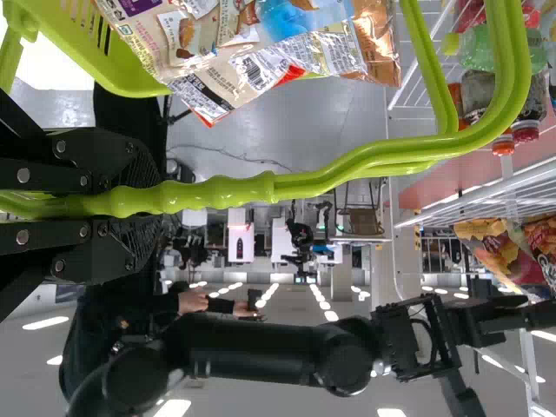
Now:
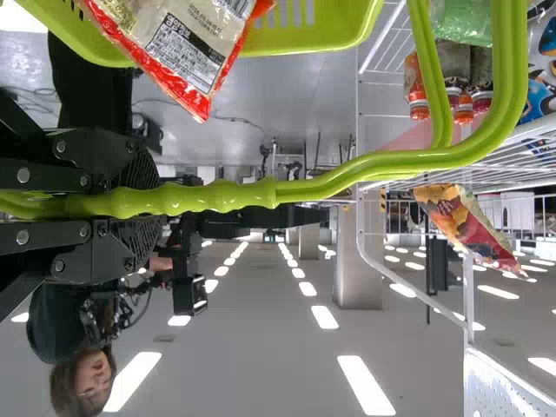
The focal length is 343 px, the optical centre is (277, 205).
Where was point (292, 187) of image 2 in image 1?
moved
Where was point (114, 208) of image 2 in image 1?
moved
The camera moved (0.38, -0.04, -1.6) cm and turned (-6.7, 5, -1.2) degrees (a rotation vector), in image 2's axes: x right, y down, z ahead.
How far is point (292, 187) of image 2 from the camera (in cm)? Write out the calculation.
Match in image 1: it moved, so can't triangulate
Estimated depth ≈ 15.5 cm
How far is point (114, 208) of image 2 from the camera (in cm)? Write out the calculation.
Match in image 1: it moved, so can't triangulate
Estimated depth ≈ 14.9 cm
